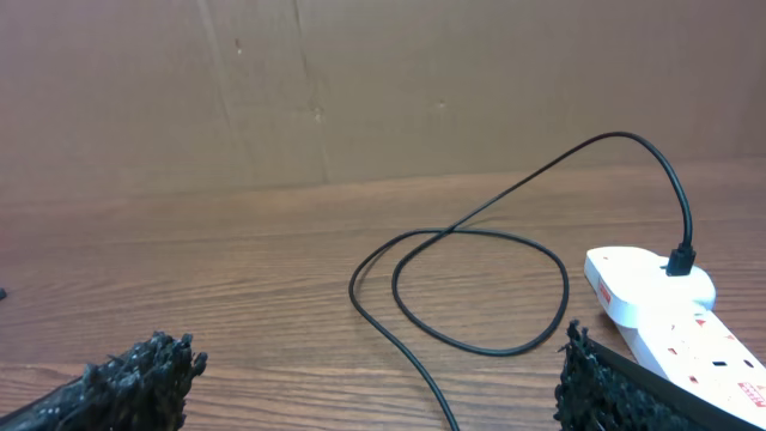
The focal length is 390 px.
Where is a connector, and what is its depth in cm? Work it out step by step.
Position in the image: (682, 255)
Edges: (677, 274), (685, 245)
Size in the image = √((685 − 677)² + (274 − 245)²) = 30 px
Real size ≈ 2.2 cm
Distance = focal length × real size / size in the image = 390 × 2.2 / 30 = 28.6 cm
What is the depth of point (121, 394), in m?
0.070
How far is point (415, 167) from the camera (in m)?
0.625
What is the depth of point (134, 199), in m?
0.706
